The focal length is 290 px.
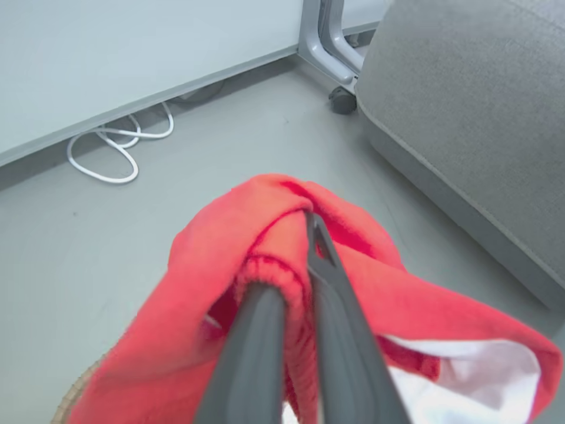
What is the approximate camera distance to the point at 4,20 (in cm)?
33.4

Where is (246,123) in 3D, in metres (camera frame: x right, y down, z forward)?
(-0.074, -0.188, 0.615)

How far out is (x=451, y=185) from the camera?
40.5cm

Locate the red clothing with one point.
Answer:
[194, 295]

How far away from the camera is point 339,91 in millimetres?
632

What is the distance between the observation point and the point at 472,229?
0.435 m

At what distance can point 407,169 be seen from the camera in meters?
0.484

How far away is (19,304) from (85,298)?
0.087 m

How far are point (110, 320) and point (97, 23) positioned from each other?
406mm

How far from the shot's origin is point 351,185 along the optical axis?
550 millimetres

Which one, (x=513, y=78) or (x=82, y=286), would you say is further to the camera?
(x=82, y=286)

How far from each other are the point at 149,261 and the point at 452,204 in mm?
477

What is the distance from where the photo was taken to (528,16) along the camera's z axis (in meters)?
0.261

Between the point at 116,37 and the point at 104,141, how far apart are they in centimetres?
20.7

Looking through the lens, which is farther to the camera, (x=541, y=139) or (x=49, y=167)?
(x=49, y=167)

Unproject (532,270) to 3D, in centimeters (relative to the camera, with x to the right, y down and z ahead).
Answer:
(34.4, 8.1, 36.4)

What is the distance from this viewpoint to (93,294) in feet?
1.395

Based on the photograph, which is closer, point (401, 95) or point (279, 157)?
point (401, 95)
